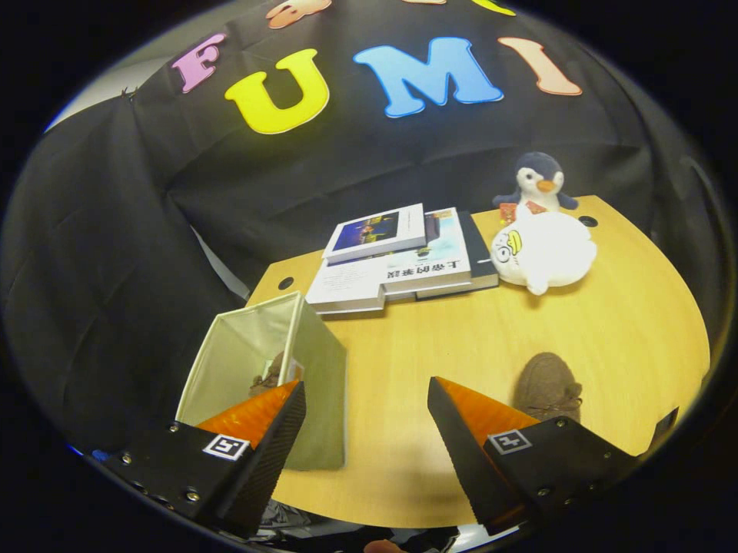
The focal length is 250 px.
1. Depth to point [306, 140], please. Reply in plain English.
Point [306, 140] appears at a camera distance of 63.0 cm.
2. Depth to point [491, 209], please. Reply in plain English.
Point [491, 209] appears at a camera distance of 70.4 cm.
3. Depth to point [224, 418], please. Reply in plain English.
Point [224, 418] appears at a camera distance of 8.4 cm.
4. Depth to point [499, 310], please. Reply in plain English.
Point [499, 310] appears at a camera distance of 38.1 cm.
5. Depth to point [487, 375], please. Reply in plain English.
Point [487, 375] appears at a camera distance of 30.8 cm.
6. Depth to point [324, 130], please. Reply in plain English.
Point [324, 130] appears at a camera distance of 60.3 cm.
